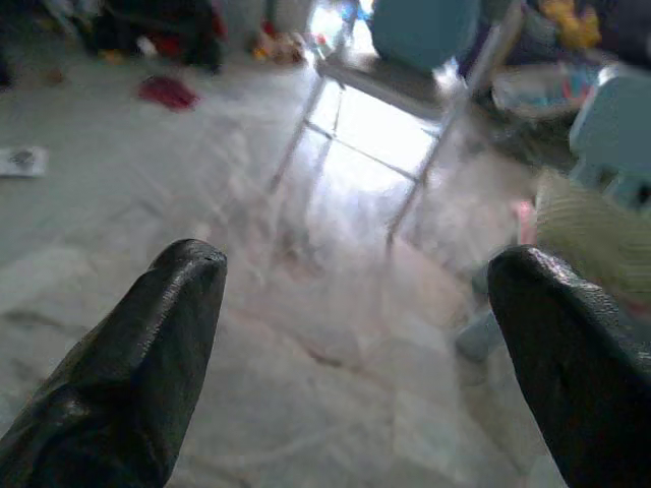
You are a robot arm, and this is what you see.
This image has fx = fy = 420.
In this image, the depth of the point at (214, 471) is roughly 758mm.
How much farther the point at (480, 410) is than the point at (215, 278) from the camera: 851mm.
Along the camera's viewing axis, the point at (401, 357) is 989mm out.
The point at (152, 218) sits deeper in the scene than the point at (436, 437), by 210mm.
